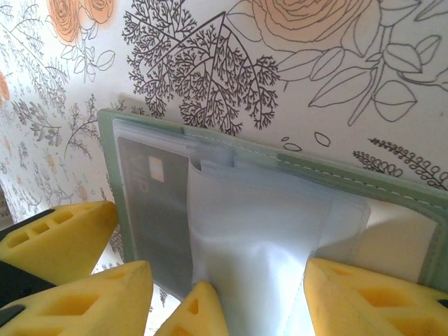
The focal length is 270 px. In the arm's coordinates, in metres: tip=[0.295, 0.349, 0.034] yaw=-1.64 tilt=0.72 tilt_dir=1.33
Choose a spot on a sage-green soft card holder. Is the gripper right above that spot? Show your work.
Sage-green soft card holder: at (407, 206)
Where the gripper would land: (248, 256)
Gap right in the picture ≈ 0.045 m
Gap up in the picture ≈ 0.031 m
Picture right, in the arm's axes = (cos(yaw), sin(yaw)) = (cos(-1.64), sin(-1.64)) = (-0.069, -0.998)
Picture up, in the arm's axes = (-sin(yaw), cos(yaw)) = (0.998, -0.069)
Move = gap right × picture right + gap up × picture up = 0.045 × (-0.069, -0.998) + 0.031 × (0.998, -0.069) = (0.028, -0.047) m
Goal = tip + move = (0.295, 0.349) + (0.028, -0.047) = (0.323, 0.302) m
Distance to move = √(0.028² + (-0.047)²) = 0.055 m
Lined up (within 0.02 m)? 0.055 ≥ 0.02, so no
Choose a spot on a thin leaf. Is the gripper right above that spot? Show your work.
Thin leaf: at (348, 83)
Where the gripper would land: (248, 256)
Gap right in the picture ≈ 0.026 m
Gap up in the picture ≈ 0.061 m
Picture right, in the arm's axes = (cos(yaw), sin(yaw)) = (cos(-1.64), sin(-1.64)) = (-0.069, -0.998)
Picture up, in the arm's axes = (-sin(yaw), cos(yaw)) = (0.998, -0.069)
Move = gap right × picture right + gap up × picture up = 0.026 × (-0.069, -0.998) + 0.061 × (0.998, -0.069) = (0.059, -0.030) m
Goal = tip + move = (0.295, 0.349) + (0.059, -0.030) = (0.354, 0.319) m
Distance to move = √(0.059² + (-0.030)²) = 0.066 m
Lined up (within 0.02 m)? 0.066 ≥ 0.02, so no
